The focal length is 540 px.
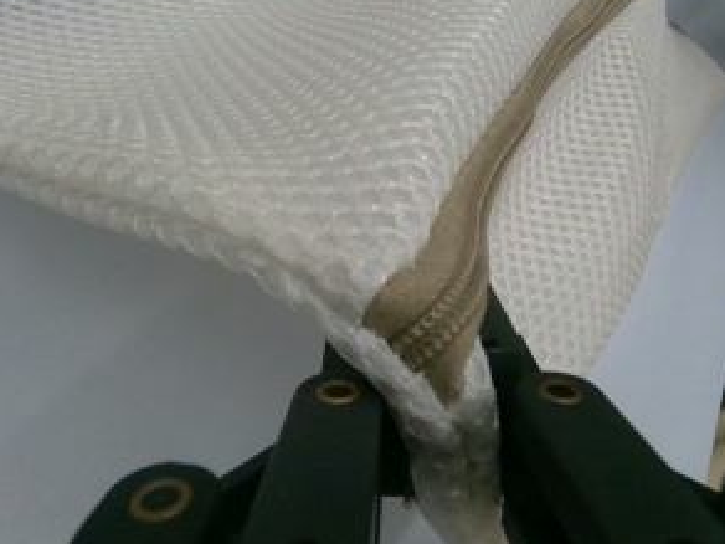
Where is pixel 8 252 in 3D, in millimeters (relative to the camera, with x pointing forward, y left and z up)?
(133, 88, 5)

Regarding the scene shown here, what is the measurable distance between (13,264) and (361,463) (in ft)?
0.38

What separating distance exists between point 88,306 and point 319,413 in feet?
0.29

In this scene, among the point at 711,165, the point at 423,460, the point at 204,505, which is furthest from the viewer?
the point at 711,165

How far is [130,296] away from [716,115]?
0.887 feet

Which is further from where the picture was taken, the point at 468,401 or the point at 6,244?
the point at 6,244

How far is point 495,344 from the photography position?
82 mm

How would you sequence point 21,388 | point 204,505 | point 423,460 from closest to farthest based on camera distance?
point 204,505 → point 423,460 → point 21,388

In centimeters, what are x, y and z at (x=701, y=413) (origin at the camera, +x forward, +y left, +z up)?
(16.5, -10.5, -4.4)

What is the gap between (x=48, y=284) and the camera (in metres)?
0.13

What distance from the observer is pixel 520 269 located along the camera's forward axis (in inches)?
4.82

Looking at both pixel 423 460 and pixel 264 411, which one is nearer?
pixel 423 460

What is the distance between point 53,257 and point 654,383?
17.6 centimetres

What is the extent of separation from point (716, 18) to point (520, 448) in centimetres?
34.9

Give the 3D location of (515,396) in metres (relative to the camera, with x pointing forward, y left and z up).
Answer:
(0.070, -0.020, -0.016)

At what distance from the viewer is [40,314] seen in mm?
126

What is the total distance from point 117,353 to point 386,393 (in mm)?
81

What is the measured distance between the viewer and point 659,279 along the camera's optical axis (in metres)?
0.19

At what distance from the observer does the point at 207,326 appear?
0.14 metres

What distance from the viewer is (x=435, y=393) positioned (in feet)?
0.24

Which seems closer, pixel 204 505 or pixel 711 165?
pixel 204 505

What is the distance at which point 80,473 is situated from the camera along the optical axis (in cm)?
11.0

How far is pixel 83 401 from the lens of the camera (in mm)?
118
